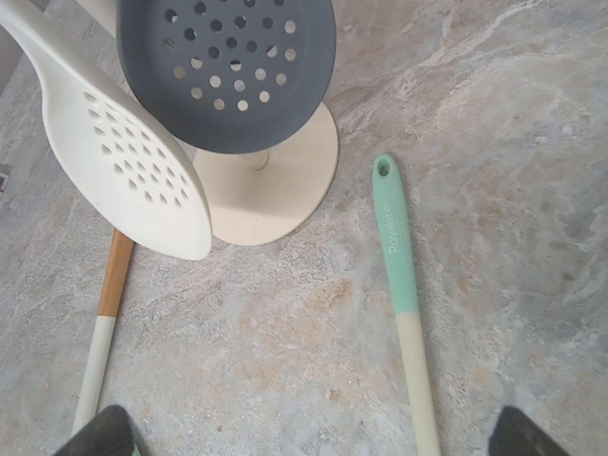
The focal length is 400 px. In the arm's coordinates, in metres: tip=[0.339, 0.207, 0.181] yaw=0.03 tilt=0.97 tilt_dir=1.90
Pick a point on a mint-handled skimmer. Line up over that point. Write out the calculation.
Mint-handled skimmer: pixel (390, 206)
Going straight down, the gripper lands at: (418, 410)
Offset right in the picture ~ -0.005 m
Offset up in the picture ~ 0.118 m
Picture right, in the arm's axes = (cos(yaw), sin(yaw)) = (cos(0.03), sin(0.03)) = (1.000, 0.030)
Picture up, in the arm's axes = (-sin(yaw), cos(yaw)) = (-0.030, 1.000)
Move = offset right * picture right + offset up * picture up = -0.005 * (1.000, 0.030) + 0.118 * (-0.030, 1.000) = (-0.009, 0.118) m
New position = tip + move = (0.339, 0.207) + (-0.009, 0.118) = (0.330, 0.325) m
Distance to move = sqrt((-0.009)**2 + 0.118**2) = 0.118 m
Lined up already (within 0.02 m)? 0.118 >= 0.02, so no
